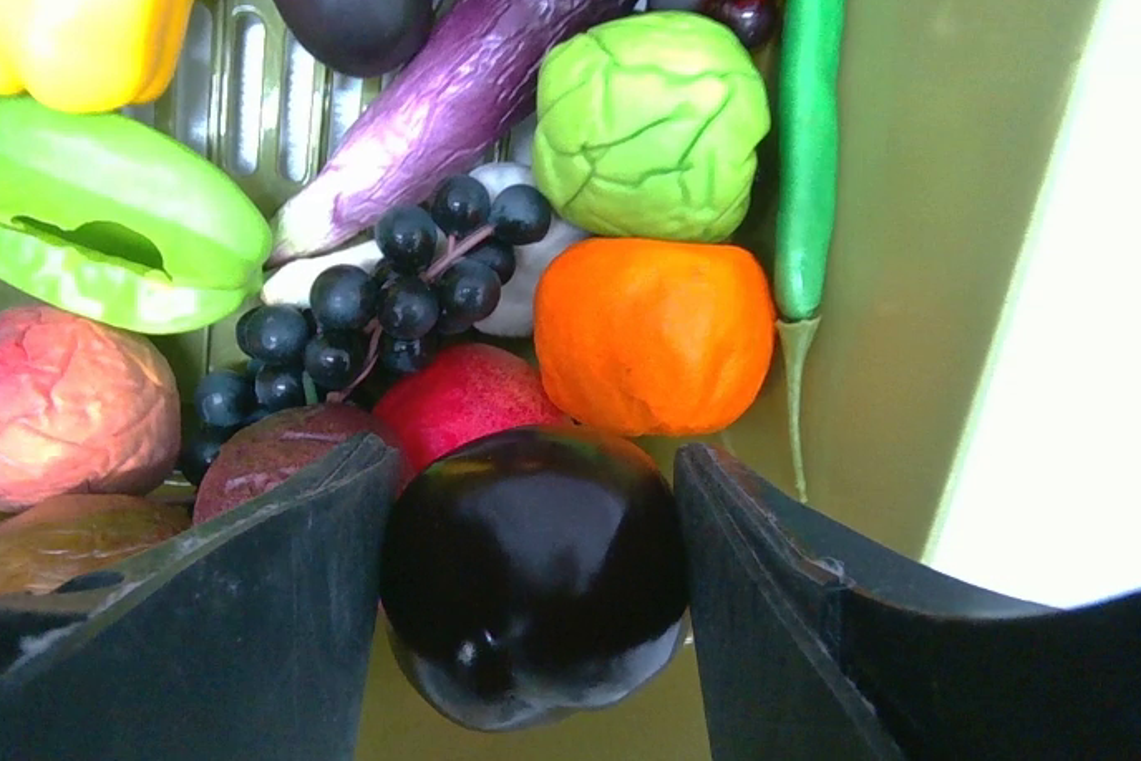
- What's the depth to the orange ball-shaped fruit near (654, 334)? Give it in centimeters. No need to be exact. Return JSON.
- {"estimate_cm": 19}
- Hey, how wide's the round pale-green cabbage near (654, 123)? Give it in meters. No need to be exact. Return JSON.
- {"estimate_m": 0.06}
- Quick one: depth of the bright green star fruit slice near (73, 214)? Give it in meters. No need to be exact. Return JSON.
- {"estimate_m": 0.19}
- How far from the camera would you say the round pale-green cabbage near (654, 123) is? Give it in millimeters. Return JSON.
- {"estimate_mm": 183}
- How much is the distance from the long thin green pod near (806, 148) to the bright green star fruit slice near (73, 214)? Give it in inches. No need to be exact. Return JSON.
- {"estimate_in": 8}
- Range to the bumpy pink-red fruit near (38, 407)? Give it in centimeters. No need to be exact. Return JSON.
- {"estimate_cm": 18}
